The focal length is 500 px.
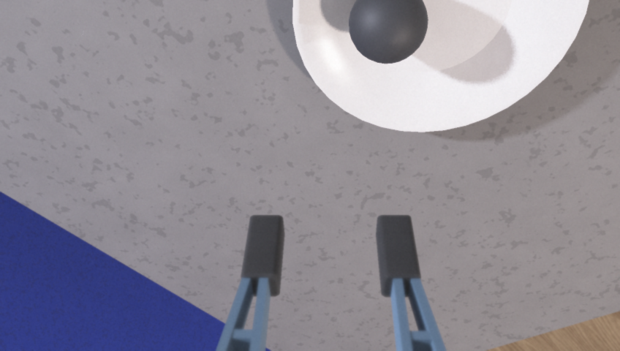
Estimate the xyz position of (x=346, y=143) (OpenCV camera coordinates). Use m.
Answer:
(0.027, -0.023, 0.367)

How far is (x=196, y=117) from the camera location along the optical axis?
357 millimetres

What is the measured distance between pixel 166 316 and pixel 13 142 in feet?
1.187

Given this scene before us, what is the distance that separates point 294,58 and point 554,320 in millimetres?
399

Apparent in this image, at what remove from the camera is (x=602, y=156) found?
1.190 feet

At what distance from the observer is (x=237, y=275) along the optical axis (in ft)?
1.603

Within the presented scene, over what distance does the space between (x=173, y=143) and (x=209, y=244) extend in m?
0.121

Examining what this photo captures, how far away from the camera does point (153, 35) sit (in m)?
0.314

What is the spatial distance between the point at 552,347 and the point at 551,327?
2.151 m

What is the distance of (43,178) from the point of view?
40.8cm

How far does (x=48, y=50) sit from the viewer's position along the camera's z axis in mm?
325

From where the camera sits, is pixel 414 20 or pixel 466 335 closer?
pixel 414 20

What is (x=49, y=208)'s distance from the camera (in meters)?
0.434

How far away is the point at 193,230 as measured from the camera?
44.5 cm

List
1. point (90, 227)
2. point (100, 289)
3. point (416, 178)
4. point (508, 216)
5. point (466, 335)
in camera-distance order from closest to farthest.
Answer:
point (416, 178) → point (508, 216) → point (90, 227) → point (466, 335) → point (100, 289)

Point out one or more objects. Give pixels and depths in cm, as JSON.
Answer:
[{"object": "ball", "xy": [387, 28], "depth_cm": 25.2}, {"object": "plate", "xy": [449, 65], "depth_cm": 31.3}]

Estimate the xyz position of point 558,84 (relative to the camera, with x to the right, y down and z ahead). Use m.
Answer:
(0.162, -0.059, 0.323)

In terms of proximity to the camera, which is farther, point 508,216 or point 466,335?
point 466,335
